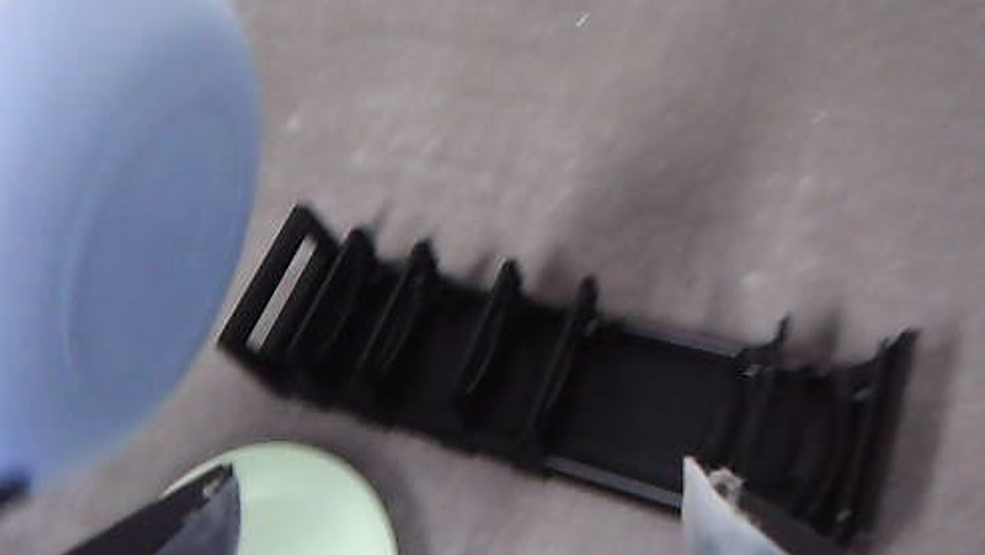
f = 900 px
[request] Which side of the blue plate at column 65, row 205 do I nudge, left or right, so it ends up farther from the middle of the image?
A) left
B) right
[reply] B
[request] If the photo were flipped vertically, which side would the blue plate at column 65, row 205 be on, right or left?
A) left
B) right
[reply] A
